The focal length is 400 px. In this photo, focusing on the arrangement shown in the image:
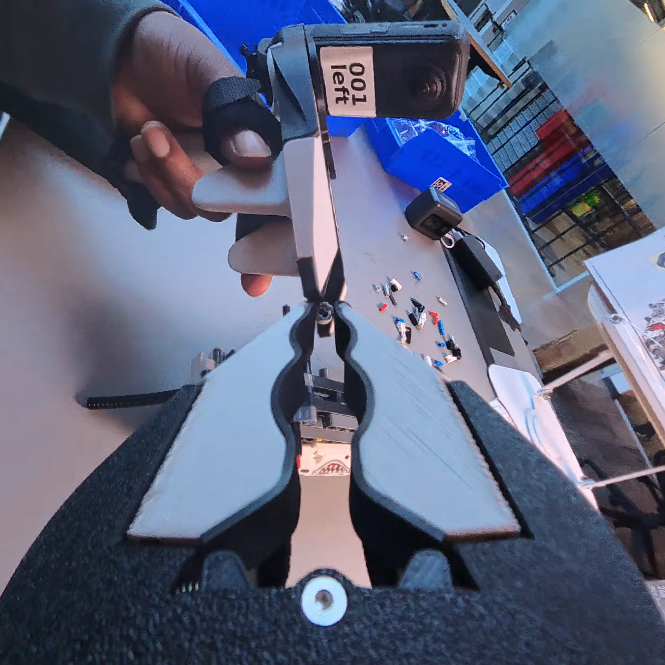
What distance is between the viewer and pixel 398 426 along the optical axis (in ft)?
0.27

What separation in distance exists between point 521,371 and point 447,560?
2.139 ft

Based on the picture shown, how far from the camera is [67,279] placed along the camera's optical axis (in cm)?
25.5

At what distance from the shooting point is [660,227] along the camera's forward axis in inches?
141.57

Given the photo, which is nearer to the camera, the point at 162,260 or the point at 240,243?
the point at 240,243

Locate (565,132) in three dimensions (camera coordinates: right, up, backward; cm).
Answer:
(265.4, 227.0, -464.9)

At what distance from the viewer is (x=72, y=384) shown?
0.741ft

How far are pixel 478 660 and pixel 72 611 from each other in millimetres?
53

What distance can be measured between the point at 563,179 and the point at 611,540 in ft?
18.00

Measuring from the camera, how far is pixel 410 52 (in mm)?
216

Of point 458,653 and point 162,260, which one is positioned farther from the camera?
point 162,260

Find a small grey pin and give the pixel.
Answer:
[324, 315]

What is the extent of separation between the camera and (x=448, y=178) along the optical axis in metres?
0.77

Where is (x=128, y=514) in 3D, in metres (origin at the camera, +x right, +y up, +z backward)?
(-0.034, -0.031, -0.065)

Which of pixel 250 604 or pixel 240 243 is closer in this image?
pixel 250 604

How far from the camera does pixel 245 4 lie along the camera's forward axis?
1.859 ft

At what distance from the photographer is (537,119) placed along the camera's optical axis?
4946mm

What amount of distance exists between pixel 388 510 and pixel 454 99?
23.8cm
